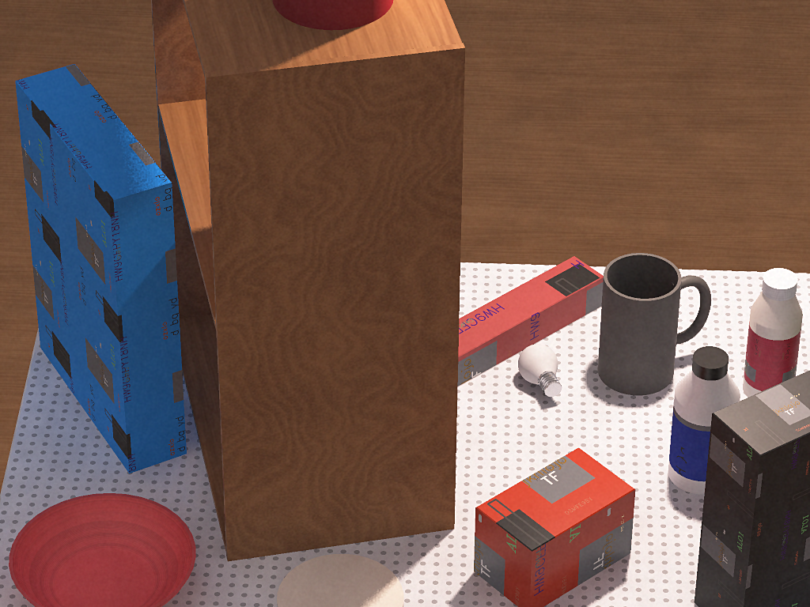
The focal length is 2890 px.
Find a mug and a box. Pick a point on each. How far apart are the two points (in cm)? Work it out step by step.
Mug: at (644, 322), depth ≈ 253.2 cm
Box: at (104, 265), depth ≈ 238.2 cm
Difference in the image plane ≈ 46.0 cm
Depth difference = 253.2 - 238.2 = 15.0 cm
Distance = √(difference in the image plane² + depth difference²) = √(46.0² + 15.0²) = 48.4 cm
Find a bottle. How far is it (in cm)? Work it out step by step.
Location: (773, 333)
Opposite edges: (749, 331), (800, 336)
Apparent size = √((800 - 749)² + (336 - 331)²) = 51 px
Physical size ≈ 4.5 cm
Depth = focal length · physical size / apparent size = 2890 · 4.5 / 51 = 255.0 cm
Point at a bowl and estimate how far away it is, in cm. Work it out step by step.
Location: (103, 553)
Opposite edges: (10, 550), (194, 550)
Apparent size = 194 - 10 = 184 px
Physical size ≈ 15.1 cm
Depth = focal length · physical size / apparent size = 2890 · 15.1 / 184 = 237.2 cm
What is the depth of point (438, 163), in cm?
220.4
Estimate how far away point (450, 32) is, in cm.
216.0
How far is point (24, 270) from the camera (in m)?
3.734
